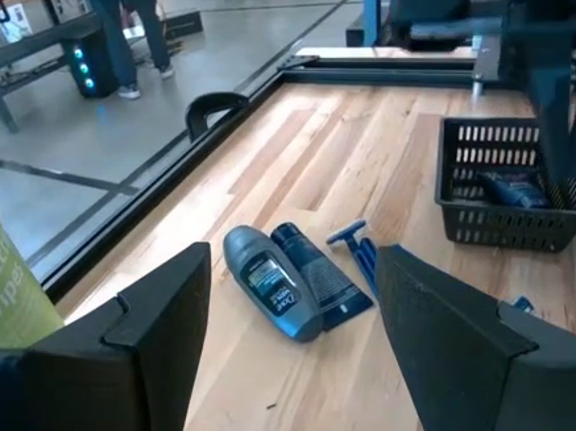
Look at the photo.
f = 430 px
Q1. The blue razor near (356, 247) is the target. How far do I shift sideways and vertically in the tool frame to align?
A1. 7.7 centimetres to the right, then 11.6 centimetres down

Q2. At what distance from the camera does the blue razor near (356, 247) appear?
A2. 37.9 centimetres

